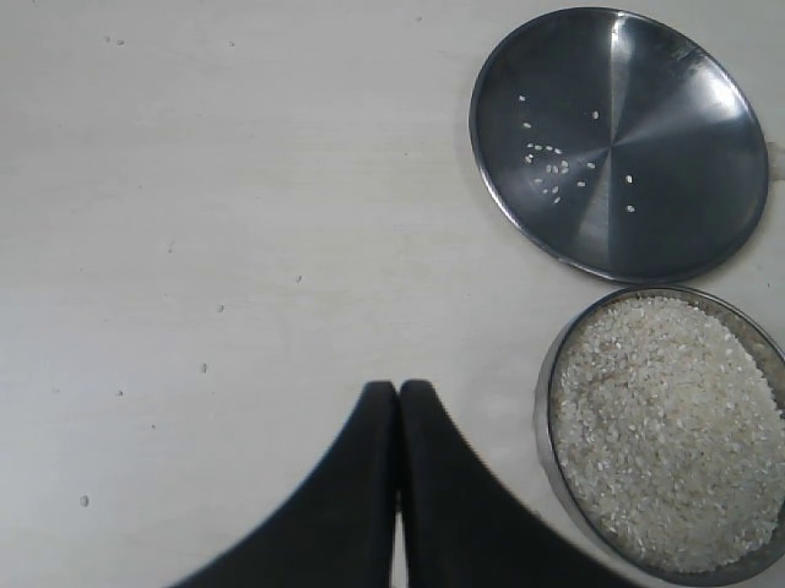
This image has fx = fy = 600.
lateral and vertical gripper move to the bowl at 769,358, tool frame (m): right 0.196 / down 0.085
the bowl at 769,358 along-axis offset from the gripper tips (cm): 18.1
